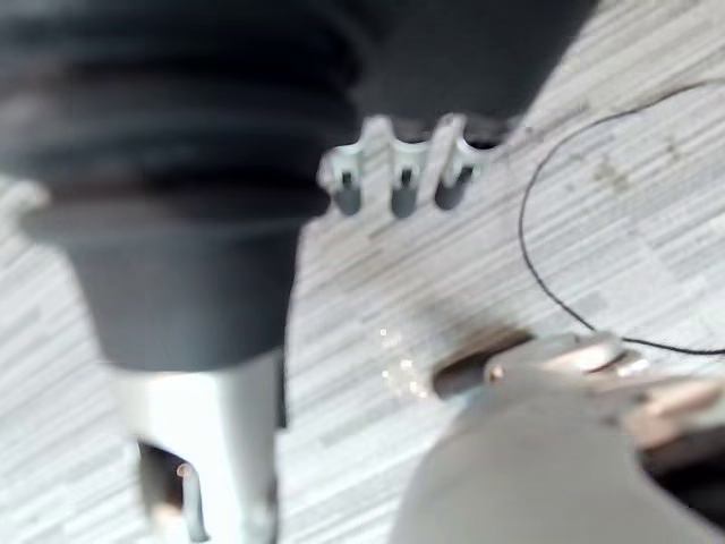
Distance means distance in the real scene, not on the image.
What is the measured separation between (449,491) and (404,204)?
0.137m

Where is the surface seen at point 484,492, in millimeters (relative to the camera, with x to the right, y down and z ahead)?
(50, 79, 130)

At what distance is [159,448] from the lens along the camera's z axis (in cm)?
7.4

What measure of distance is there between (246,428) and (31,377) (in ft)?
3.467

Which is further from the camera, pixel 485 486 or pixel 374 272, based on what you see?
pixel 374 272

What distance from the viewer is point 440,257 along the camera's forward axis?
510 millimetres

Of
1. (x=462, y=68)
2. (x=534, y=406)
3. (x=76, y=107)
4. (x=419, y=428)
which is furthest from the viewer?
(x=419, y=428)

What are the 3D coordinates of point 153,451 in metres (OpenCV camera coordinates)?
(-0.044, 0.037, 0.075)

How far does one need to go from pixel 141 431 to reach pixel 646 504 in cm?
13.9

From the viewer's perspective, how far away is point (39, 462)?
0.762 meters

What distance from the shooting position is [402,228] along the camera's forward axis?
52.9 centimetres

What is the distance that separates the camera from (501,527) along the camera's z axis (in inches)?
4.38

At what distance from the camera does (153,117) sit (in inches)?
1.80

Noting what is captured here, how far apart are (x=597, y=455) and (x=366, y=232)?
44.8 cm

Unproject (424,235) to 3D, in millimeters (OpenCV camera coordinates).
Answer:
(108, -76, 519)

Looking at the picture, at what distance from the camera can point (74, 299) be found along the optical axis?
778 mm

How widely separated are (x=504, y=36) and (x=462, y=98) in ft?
0.054

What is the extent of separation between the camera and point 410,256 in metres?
0.521

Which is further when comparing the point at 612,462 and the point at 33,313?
the point at 33,313

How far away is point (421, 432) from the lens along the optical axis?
528 mm

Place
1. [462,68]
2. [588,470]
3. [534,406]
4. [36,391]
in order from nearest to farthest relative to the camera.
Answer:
[462,68] < [588,470] < [534,406] < [36,391]

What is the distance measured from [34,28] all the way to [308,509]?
26.17 inches

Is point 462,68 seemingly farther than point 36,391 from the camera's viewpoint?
No
